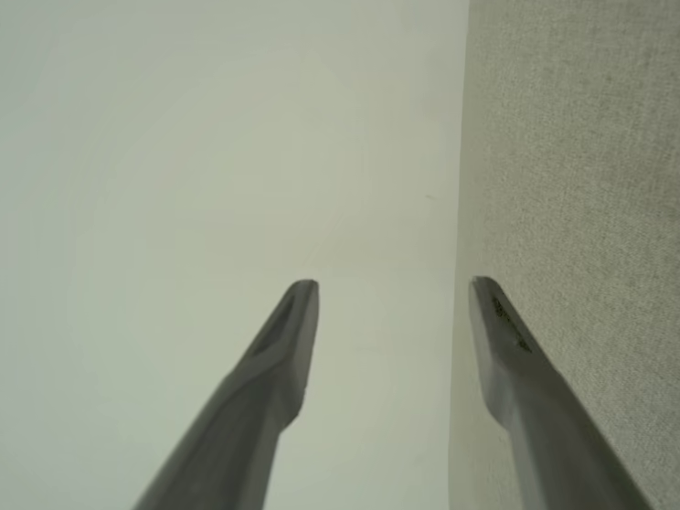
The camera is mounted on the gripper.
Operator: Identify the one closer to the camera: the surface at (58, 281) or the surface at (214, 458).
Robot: surface at (214, 458)
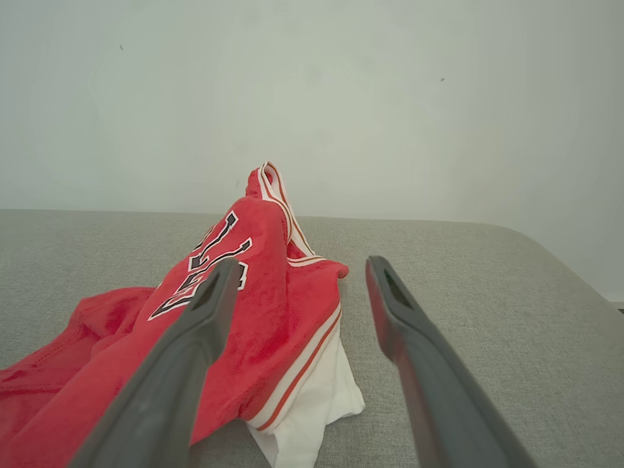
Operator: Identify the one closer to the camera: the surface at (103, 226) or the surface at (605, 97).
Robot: surface at (103, 226)
